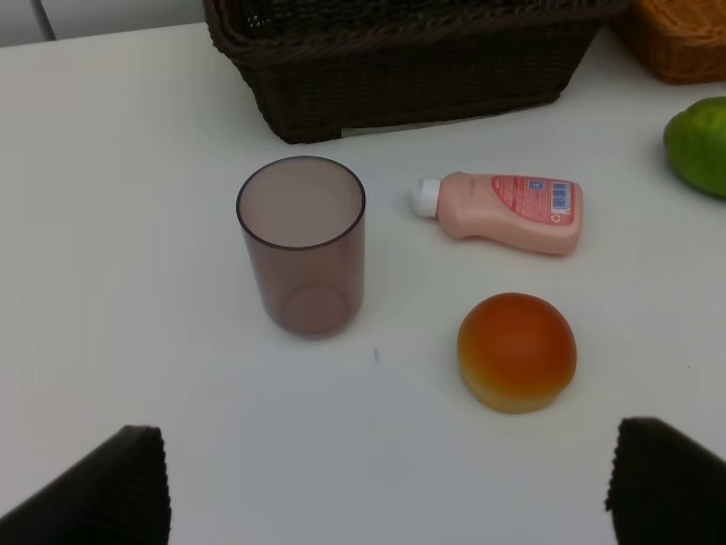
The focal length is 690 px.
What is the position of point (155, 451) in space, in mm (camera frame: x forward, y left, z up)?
(109, 34, -27)

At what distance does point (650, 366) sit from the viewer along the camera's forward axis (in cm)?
41.8

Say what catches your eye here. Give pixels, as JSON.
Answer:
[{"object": "cup", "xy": [302, 244]}]

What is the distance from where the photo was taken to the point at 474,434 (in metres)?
0.392

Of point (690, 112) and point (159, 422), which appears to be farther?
point (690, 112)

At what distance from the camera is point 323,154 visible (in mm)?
527

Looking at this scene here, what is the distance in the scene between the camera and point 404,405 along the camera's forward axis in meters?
0.402

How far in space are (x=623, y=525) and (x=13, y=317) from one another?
1.361ft

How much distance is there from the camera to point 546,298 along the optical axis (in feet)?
1.470

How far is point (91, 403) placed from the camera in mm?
403

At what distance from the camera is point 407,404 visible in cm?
40.3

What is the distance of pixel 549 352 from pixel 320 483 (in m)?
0.143

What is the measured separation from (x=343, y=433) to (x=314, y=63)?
0.241 m

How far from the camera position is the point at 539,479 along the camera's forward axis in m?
0.377

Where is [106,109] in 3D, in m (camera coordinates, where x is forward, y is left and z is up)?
(0.553, 0.209, 0.134)

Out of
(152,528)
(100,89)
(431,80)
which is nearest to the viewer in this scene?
(152,528)

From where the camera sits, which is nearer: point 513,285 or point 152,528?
point 152,528

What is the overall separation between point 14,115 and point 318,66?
26.1 centimetres
